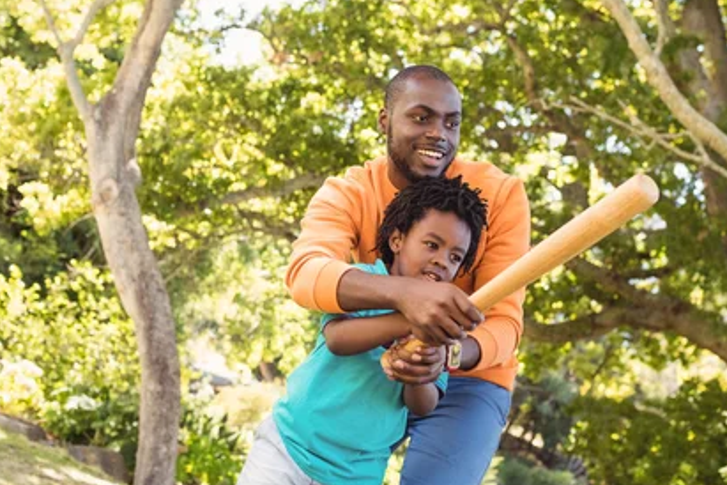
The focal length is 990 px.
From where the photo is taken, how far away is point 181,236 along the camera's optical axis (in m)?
13.5

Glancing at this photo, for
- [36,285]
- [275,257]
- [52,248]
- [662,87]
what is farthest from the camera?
[275,257]

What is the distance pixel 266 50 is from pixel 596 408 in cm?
622

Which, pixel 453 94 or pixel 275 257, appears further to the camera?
pixel 275 257

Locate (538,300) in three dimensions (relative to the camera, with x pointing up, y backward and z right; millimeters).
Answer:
(-660, -11393, 2013)

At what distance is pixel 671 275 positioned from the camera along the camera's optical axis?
431 inches

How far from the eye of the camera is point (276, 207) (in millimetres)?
13490

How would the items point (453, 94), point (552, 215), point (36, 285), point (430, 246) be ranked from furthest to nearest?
point (36, 285), point (552, 215), point (453, 94), point (430, 246)

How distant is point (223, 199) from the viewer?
39.4 ft

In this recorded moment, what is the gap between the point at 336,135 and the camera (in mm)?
11654

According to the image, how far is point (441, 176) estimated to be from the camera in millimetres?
2879

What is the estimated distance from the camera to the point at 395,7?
13.1 meters

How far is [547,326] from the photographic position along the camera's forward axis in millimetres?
11098

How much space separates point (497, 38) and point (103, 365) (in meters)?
6.43

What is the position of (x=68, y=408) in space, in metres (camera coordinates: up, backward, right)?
(-1.84, -10.99, -3.28)

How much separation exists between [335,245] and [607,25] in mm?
8153

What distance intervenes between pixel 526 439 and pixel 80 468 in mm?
22422

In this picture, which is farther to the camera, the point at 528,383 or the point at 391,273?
the point at 528,383

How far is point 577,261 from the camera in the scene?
398 inches

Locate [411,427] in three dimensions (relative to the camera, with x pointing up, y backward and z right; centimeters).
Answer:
(-54, -290, 14)

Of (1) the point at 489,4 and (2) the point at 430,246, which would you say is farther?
(1) the point at 489,4

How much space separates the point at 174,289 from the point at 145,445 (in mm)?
9126

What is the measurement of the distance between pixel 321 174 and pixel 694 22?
4.50m
